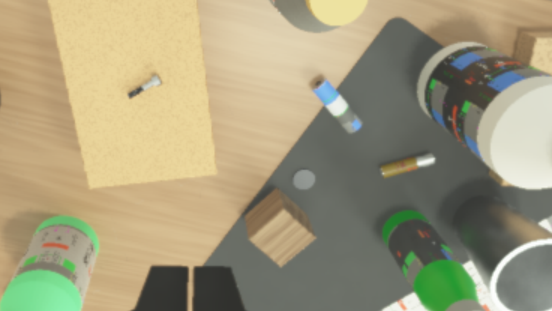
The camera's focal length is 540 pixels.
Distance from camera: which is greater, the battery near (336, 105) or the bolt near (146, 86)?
battery

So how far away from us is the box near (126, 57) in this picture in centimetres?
37.9

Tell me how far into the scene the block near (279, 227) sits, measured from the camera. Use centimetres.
45.2

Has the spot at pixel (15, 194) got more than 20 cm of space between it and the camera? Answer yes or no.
Yes

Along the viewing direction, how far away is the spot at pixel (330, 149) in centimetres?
47.4

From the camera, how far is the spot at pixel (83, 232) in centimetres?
45.8

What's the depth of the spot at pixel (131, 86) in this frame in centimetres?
38.8

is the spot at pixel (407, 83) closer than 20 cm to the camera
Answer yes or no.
No

